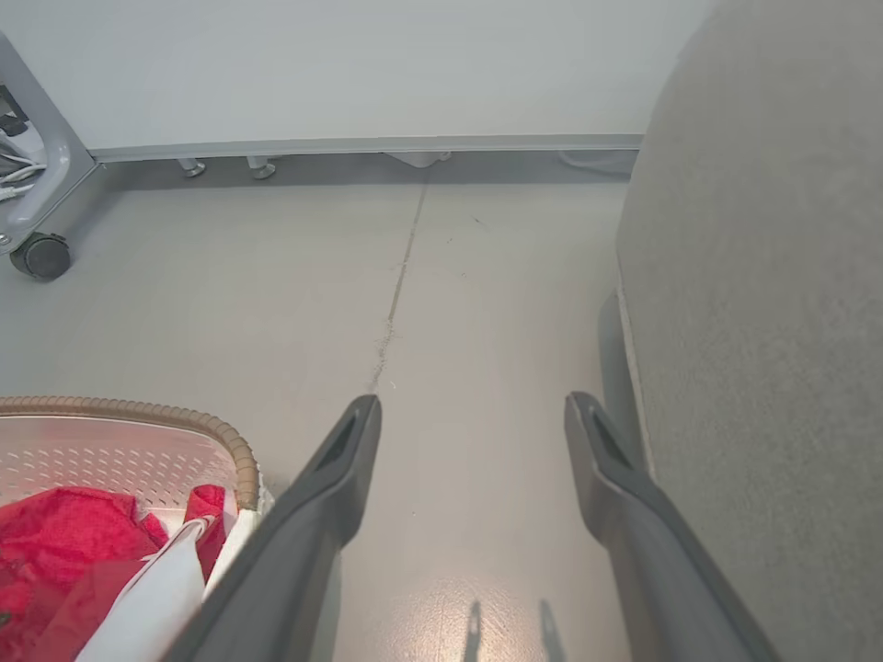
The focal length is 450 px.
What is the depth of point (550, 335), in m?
0.466
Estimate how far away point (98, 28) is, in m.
0.476
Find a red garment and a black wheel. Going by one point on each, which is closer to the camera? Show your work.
Red garment: at (67, 534), depth ≈ 30.5 cm
Black wheel: at (39, 258), depth ≈ 54.6 cm
Comparison: 30.5 < 54.6
Closer: red garment
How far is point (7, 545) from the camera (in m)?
0.295
